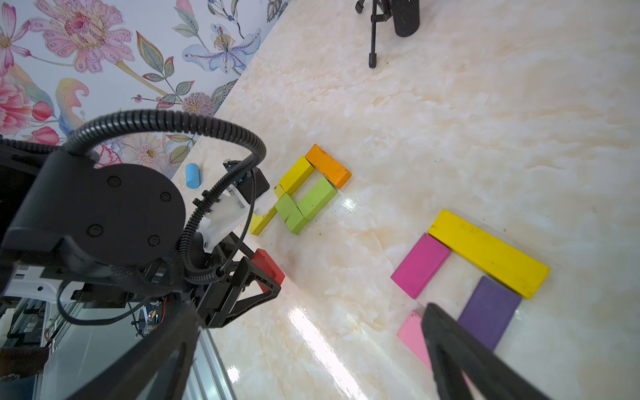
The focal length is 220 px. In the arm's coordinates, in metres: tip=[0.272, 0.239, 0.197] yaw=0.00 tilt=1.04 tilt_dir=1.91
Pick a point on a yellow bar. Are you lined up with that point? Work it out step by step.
Yellow bar: pixel (488, 253)
Where the gripper would land, going straight down: (402, 321)
Error right in the image: about 0.090 m
Error up in the image: about 0.053 m
Image right, in the arm's axes = (cos(yaw), sin(yaw)) = (cos(0.00), sin(0.00)) = (1.000, 0.000)
Image up, in the arm's axes = (-sin(yaw), cos(yaw)) = (0.000, 1.000)
Move = error right * image right + error up * image up = 0.090 * (1.000, 0.000) + 0.053 * (0.000, 1.000) = (0.090, 0.053) m
Target = tip + move = (0.272, 0.239) + (0.090, 0.053) = (0.362, 0.292) m
Length of the move = sqrt(0.090^2 + 0.053^2) = 0.104 m
Lined up (within 0.02 m)? 0.104 >= 0.02, so no
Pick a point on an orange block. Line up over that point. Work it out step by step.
Orange block: pixel (327, 165)
Where the gripper would land, going straight down: (402, 321)
Error right in the image: about -0.074 m
Error up in the image: about 0.200 m
Image right, in the arm's axes = (cos(yaw), sin(yaw)) = (cos(0.00), sin(0.00)) = (1.000, 0.000)
Image up, in the arm's axes = (-sin(yaw), cos(yaw)) = (0.000, 1.000)
Move = error right * image right + error up * image up = -0.074 * (1.000, 0.000) + 0.200 * (0.000, 1.000) = (-0.074, 0.200) m
Target = tip + move = (0.272, 0.239) + (-0.074, 0.200) = (0.198, 0.439) m
Length of the move = sqrt((-0.074)^2 + 0.200^2) = 0.213 m
Lined up before moving (within 0.02 m)? 0.213 >= 0.02, so no
